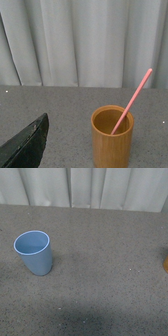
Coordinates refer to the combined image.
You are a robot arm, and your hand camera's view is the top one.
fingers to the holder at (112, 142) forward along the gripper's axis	12.2 centimeters
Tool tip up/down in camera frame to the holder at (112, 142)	Down
